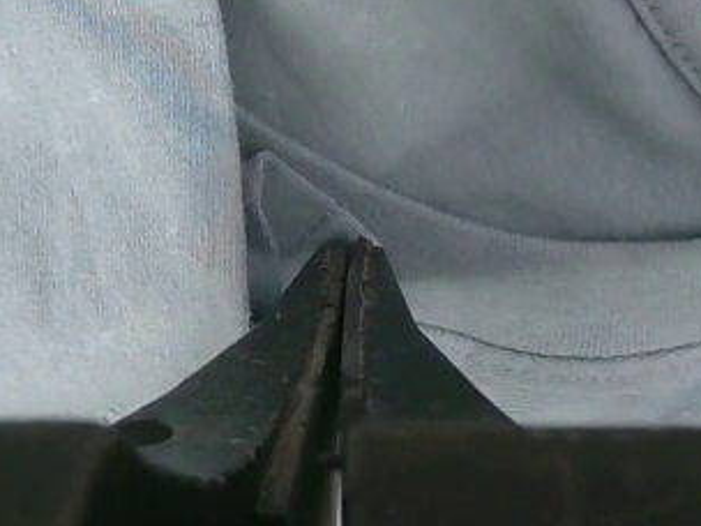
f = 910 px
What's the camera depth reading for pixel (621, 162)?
14.3cm
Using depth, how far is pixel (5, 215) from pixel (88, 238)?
1.4cm
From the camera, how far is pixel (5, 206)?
14.7cm
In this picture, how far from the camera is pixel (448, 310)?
15.7cm
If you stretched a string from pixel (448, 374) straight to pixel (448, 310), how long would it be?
6.4cm
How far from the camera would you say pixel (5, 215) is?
14.8cm
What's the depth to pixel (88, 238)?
14.8cm
